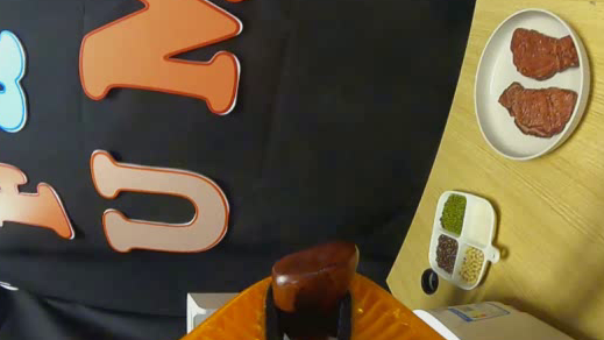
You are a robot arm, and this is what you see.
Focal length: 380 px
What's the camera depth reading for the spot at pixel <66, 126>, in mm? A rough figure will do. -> 665 mm
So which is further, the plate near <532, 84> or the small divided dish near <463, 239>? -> The small divided dish
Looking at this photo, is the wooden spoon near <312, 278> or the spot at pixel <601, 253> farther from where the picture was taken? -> The spot at pixel <601, 253>
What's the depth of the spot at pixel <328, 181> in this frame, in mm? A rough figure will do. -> 792 mm
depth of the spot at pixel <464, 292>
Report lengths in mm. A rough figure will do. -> 583 mm
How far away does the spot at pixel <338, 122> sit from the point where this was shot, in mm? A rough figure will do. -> 716 mm
